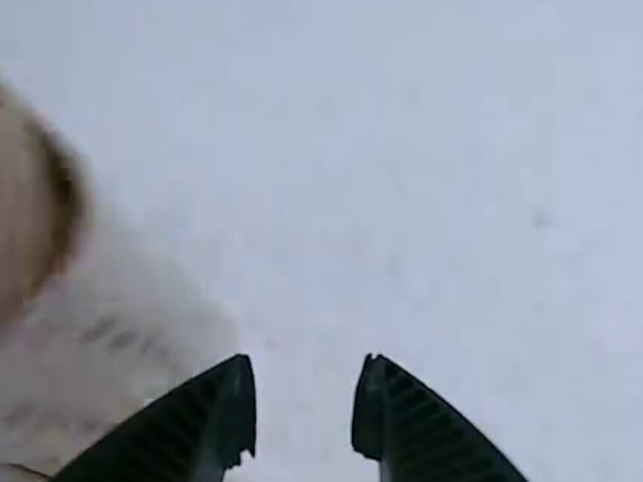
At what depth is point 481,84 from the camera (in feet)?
0.982

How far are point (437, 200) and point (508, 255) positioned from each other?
0.119 ft

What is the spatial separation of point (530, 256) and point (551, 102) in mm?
69

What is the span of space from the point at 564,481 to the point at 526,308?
2.57 inches

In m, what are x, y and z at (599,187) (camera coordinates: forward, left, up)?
(0.283, -0.113, 0.022)

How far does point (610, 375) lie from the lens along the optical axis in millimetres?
260

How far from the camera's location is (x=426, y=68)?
30.3 centimetres

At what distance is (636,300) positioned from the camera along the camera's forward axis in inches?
10.56

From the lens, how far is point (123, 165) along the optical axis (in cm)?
30.0

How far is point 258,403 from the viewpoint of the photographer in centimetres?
26.5

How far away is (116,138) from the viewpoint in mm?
304

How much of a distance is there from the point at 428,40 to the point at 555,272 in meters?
0.115

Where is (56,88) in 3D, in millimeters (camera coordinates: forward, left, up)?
(314, 121, 69)

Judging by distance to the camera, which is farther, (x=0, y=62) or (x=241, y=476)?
(x=0, y=62)

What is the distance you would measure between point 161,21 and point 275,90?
0.208ft

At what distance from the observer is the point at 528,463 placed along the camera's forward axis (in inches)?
9.94

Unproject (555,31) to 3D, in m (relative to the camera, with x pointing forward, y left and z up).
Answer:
(0.304, -0.101, 0.090)

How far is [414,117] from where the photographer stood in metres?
0.297
